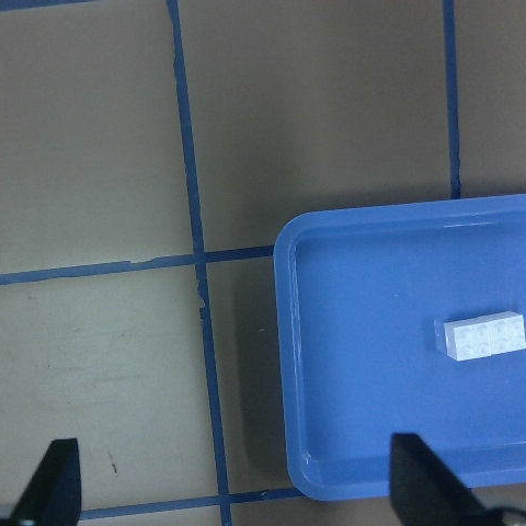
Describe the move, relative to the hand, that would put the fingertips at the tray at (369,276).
right by 0.151 m / up by 0.011 m / forward by 0.317 m
